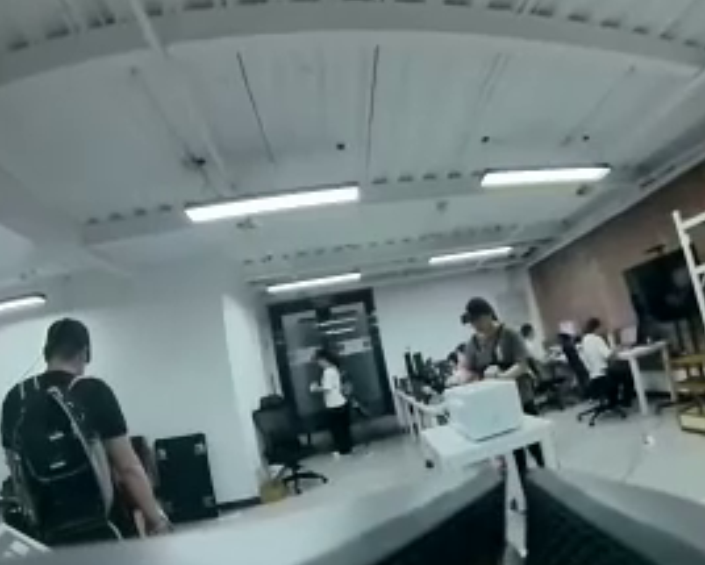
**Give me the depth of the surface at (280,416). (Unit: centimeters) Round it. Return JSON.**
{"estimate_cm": 480}

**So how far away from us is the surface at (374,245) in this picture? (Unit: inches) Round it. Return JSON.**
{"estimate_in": 206}

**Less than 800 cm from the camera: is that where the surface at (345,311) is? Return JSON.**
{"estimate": true}

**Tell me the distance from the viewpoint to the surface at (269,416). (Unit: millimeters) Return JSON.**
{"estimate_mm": 4780}

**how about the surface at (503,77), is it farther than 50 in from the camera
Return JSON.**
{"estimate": true}

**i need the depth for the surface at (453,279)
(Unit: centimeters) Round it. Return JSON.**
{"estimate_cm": 545}

